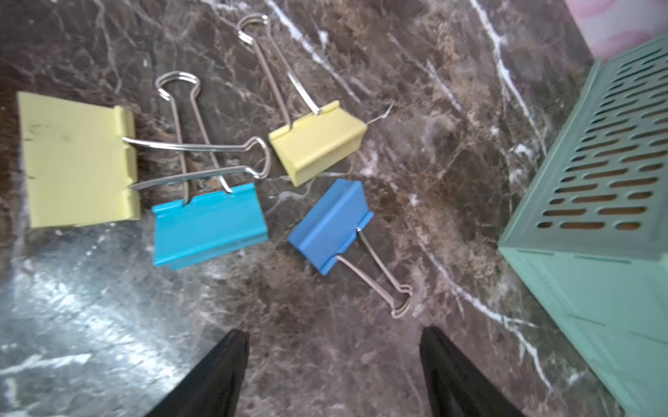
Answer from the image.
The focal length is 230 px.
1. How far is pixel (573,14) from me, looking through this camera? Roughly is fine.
I'd say 26 cm.
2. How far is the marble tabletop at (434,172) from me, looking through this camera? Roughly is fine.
I'd say 19 cm.
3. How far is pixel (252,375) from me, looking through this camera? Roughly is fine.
I'd say 14 cm.
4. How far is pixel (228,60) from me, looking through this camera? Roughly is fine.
I'd say 14 cm.
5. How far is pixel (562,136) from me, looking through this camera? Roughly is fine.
I'd say 23 cm.
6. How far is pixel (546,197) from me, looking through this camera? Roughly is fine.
I'd say 20 cm.
